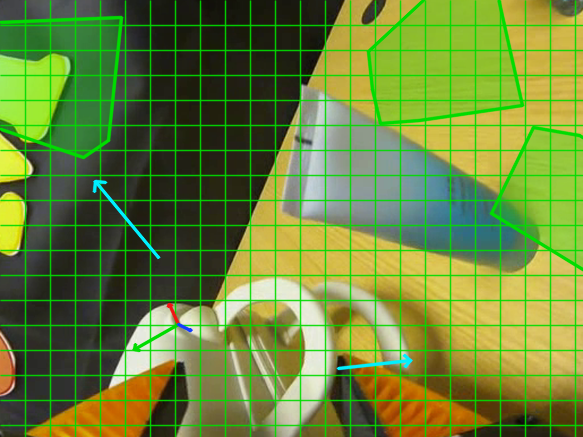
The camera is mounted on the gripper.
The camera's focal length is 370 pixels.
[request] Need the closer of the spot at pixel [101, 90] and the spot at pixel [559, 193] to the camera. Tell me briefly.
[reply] That's the spot at pixel [559, 193].
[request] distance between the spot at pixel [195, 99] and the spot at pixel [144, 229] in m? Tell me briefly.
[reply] ~0.219 m
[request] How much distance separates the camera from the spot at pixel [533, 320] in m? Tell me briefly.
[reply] The depth is 0.149 m.
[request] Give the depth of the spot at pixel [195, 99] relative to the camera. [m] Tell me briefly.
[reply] Roughly 0.448 m.
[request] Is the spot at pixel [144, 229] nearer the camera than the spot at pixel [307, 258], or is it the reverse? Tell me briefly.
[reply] The spot at pixel [307, 258] is nearer the lens.
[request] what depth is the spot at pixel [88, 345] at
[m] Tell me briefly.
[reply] 0.504 m from the camera.
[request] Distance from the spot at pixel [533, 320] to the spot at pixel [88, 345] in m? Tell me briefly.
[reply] Roughly 0.616 m in a straight line.
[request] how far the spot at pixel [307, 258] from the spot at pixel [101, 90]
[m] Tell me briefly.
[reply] roughly 0.364 m
